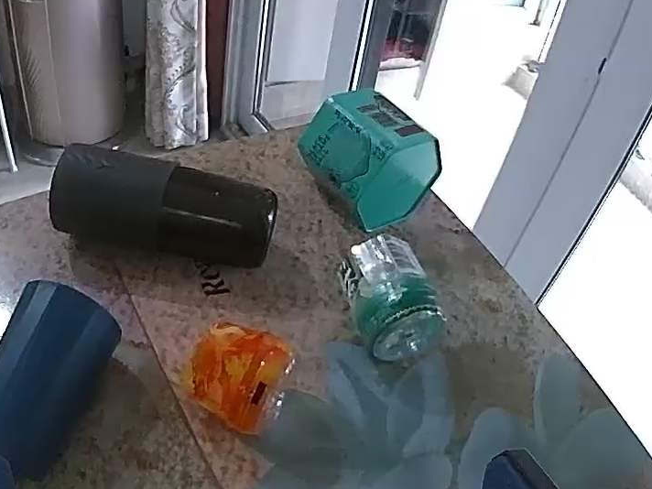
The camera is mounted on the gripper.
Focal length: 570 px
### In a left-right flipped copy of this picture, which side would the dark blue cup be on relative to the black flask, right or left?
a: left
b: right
b: right

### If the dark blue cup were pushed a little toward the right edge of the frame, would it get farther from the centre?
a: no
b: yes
a: no

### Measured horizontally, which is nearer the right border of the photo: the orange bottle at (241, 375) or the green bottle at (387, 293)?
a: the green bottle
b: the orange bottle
a: the green bottle

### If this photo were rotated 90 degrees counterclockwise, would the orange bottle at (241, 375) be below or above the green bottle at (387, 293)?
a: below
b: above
a: below

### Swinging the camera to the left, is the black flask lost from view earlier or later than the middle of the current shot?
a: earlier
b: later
b: later

